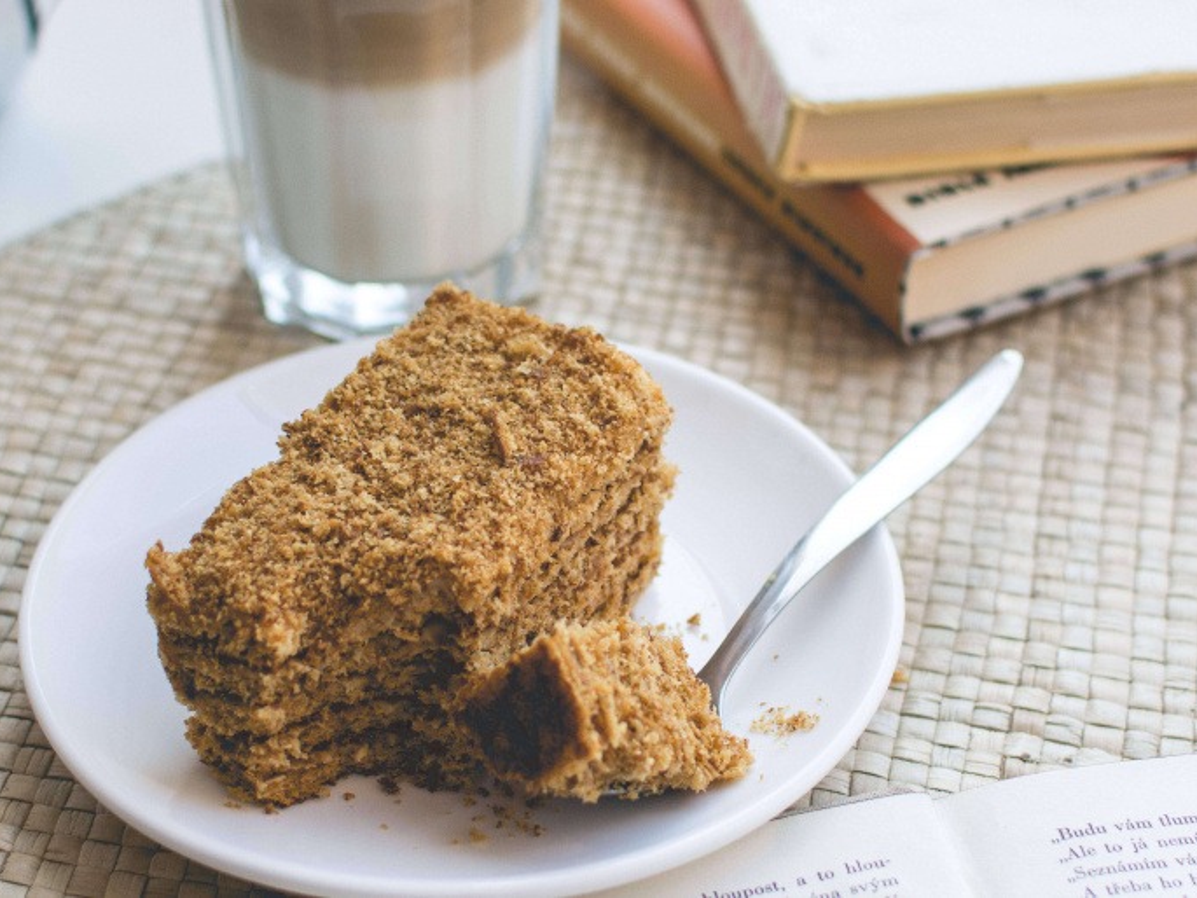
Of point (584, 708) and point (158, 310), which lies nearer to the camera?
point (584, 708)
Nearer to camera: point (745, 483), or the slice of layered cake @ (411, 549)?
slice of layered cake @ (411, 549)
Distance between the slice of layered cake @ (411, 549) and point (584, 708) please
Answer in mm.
42
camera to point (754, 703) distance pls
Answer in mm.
480
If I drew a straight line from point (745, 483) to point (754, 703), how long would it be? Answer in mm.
65
